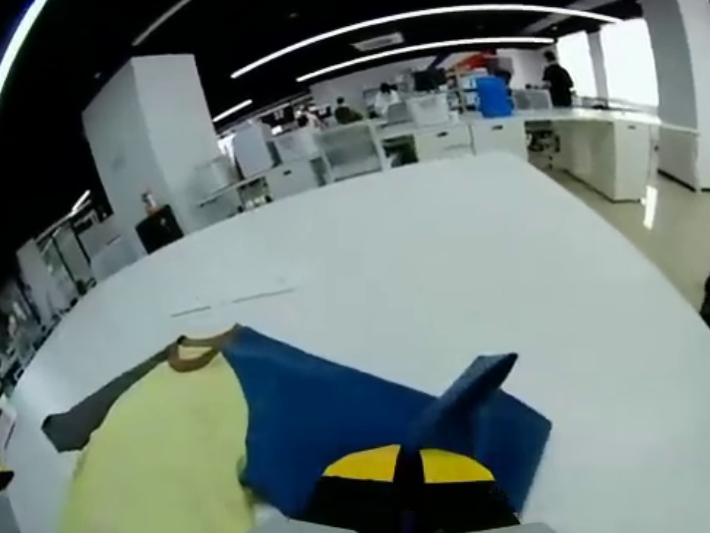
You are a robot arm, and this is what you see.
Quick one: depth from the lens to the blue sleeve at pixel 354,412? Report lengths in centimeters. 20.1 cm
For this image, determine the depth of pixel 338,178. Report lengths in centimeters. 225.2 cm
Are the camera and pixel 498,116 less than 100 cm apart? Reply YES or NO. NO
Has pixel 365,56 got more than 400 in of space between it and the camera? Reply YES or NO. NO
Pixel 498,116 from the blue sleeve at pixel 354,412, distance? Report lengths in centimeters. 235.1 cm
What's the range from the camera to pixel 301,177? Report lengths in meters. 2.280 m
